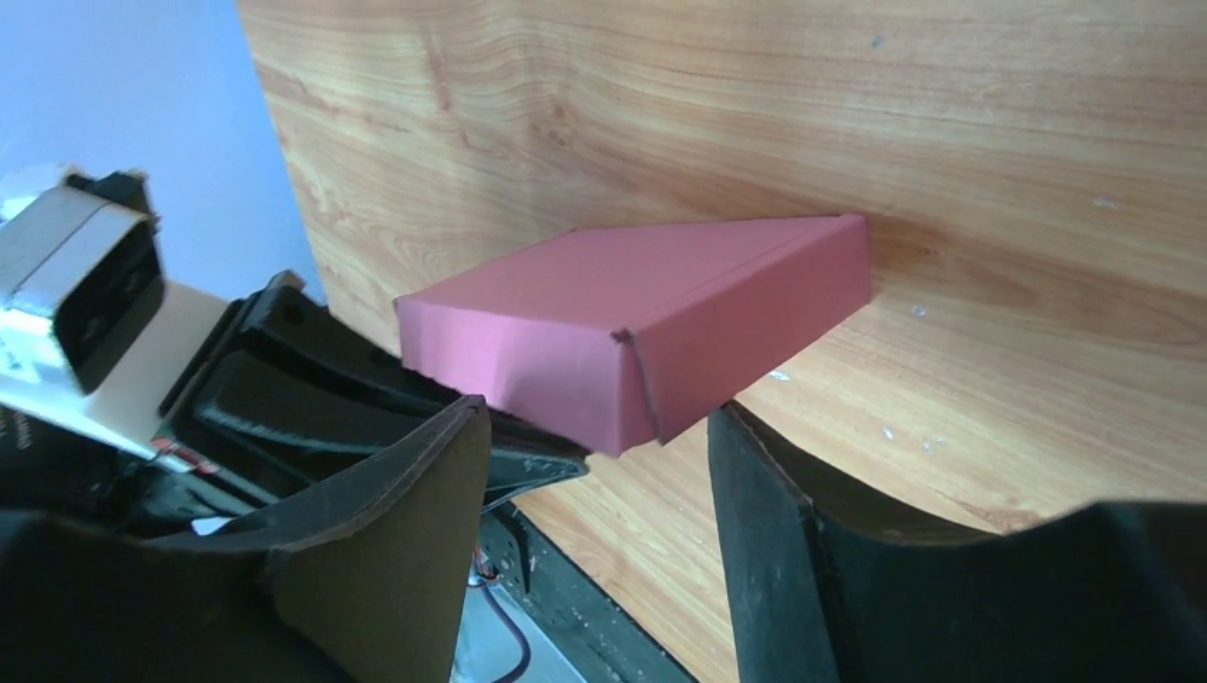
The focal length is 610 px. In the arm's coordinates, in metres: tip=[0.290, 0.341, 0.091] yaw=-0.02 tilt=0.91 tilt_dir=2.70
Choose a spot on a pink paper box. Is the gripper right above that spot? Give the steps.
Pink paper box: pixel (609, 330)
Spot straight below the gripper: (572, 411)
Offset right in the image: about 0.017 m
Offset up in the image: about 0.031 m
Image right, in the arm's axes = (cos(yaw), sin(yaw)) = (cos(-0.02), sin(-0.02)) = (1.000, -0.020)
Image up, in the arm's axes = (-sin(yaw), cos(yaw)) = (0.020, 1.000)
Move = offset right * image right + offset up * image up = 0.017 * (1.000, -0.020) + 0.031 * (0.020, 1.000) = (0.018, 0.031) m
New position = tip + move = (0.290, 0.341) + (0.018, 0.031) = (0.308, 0.372) m
Length of the move = sqrt(0.018^2 + 0.031^2) = 0.036 m
Lined up (within 0.02 m)? 0.036 >= 0.02, so no
